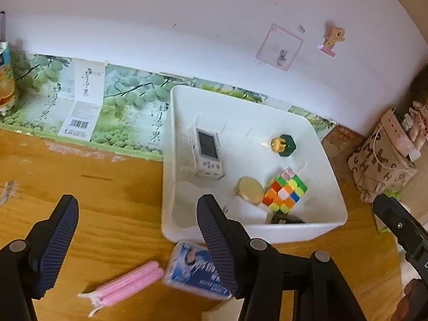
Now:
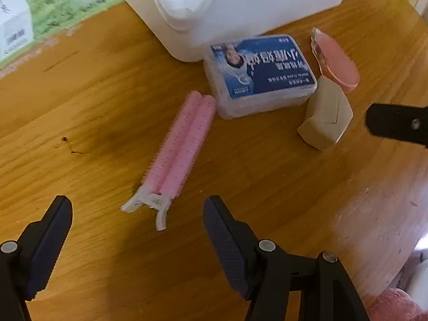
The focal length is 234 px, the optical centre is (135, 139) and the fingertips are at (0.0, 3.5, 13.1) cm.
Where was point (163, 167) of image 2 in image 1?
[111, 289]
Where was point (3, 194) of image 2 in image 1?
[7, 230]
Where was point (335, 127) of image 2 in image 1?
out of view
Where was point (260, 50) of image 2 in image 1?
[210, 261]
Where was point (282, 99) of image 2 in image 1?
[201, 294]
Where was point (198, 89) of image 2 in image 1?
[160, 260]
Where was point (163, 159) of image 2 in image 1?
[114, 286]
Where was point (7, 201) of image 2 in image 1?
[8, 236]
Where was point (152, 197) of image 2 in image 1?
[96, 300]
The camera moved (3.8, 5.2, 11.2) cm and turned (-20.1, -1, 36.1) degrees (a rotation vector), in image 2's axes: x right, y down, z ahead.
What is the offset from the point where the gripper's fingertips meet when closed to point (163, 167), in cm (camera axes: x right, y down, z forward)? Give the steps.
In image 1: (111, 289)
Lens distortion: too large to triangulate
Depth by eye ≈ 15.9 cm
Right of the camera = (x − centre x) × depth / focal length = (163 − 135) × 15.9 / 234 = 1.9 cm
Down from the camera = (y − centre y) × depth / focal length = (167 − 139) × 15.9 / 234 = 1.9 cm
From the fingertips = (right, down, depth) − fingertips = (1.9, 1.9, 15.9) − (0.0, 3.5, 13.1) = (1.9, -1.6, 2.8) cm
Between the fingers? no
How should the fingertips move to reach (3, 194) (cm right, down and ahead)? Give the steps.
In image 1: (7, 230)
Lens distortion: too large to triangulate
Depth by eye ≈ 20.4 cm
Right of the camera ≈ -13.4 cm
Down from the camera ≈ 5.6 cm
From the fingertips = (right, down, depth) − fingertips = (-13.4, 5.6, 20.4) − (0.0, 3.5, 13.1) = (-13.4, 2.1, 7.3) cm
Between the fingers? no
